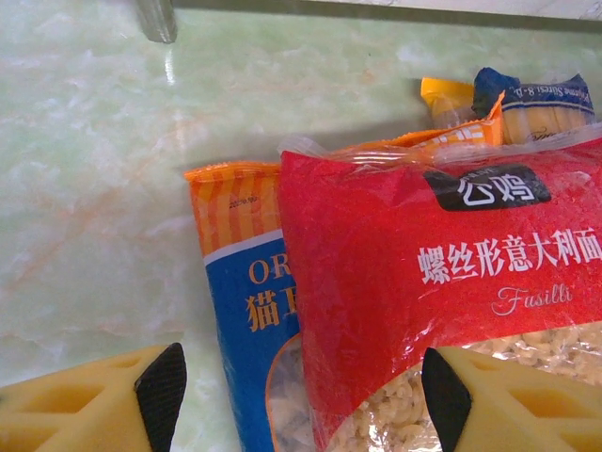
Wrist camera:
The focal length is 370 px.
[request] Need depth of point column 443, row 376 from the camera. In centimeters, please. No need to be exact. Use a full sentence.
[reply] Relative to the camera, point column 443, row 376 sits at a depth of 8cm.
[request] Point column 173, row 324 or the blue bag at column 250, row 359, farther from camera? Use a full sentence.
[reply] Of the two, point column 173, row 324 and the blue bag at column 250, row 359, the farther is point column 173, row 324.
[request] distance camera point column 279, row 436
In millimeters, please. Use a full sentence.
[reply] Looking through the camera, point column 279, row 436 is about 151mm away.
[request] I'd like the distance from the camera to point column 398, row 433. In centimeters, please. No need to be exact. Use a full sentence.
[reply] From the viewpoint of this photo, point column 398, row 433 is 13cm away.
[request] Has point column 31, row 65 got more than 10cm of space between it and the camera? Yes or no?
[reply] yes
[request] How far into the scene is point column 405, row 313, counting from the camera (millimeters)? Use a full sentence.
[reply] The estimated depth of point column 405, row 313 from the camera is 127mm.
